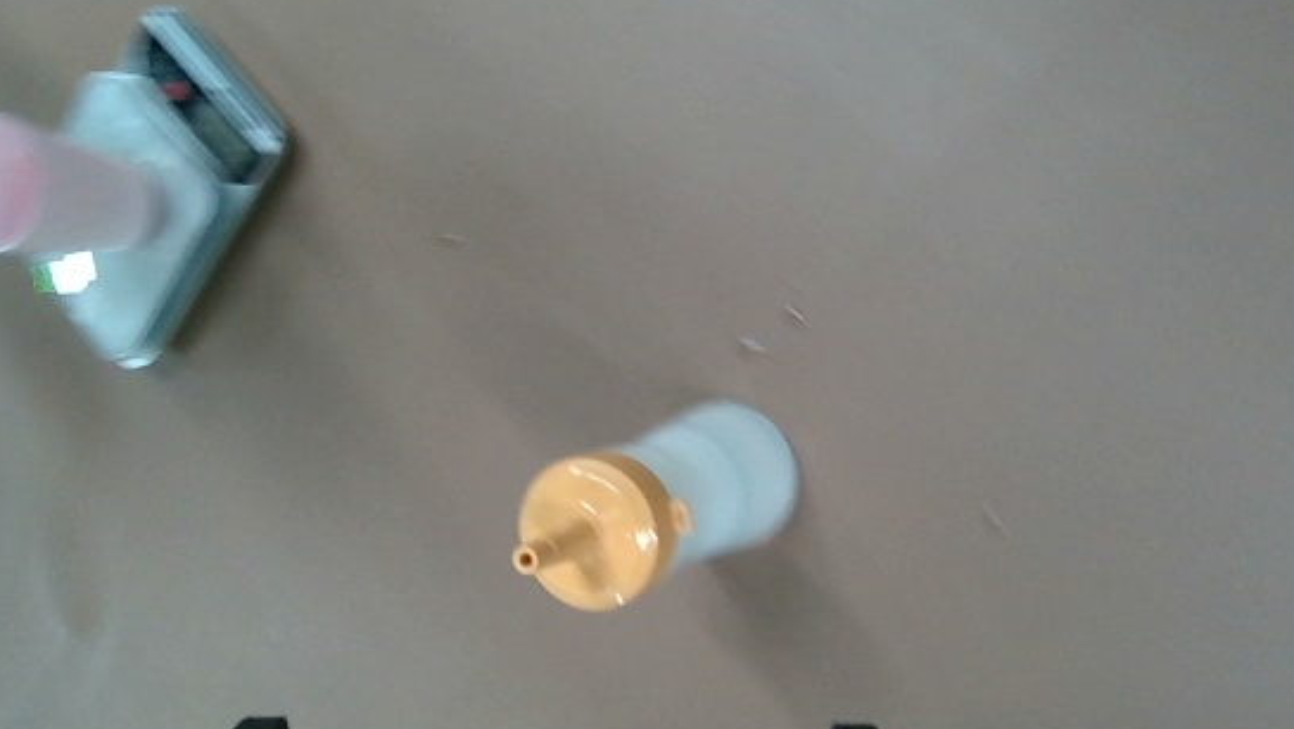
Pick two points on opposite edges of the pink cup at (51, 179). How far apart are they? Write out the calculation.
Physical span ~ 6.5 cm
Opposite edges: (50, 133), (55, 250)
Apparent span = sqrt((55 - 50)**2 + (250 - 133)**2) = 117 px
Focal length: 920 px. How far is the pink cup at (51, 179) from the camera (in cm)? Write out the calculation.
Depth = focal length * physical span / apparent span = 920 * 6.5 / 117 = 51.1 cm
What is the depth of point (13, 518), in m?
0.722
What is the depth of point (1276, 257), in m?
0.355
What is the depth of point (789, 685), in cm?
45.0
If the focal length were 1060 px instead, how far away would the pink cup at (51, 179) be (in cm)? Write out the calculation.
Depth = focal length * physical span / apparent span = 1060 * 6.5 / 117 = 58.9 cm
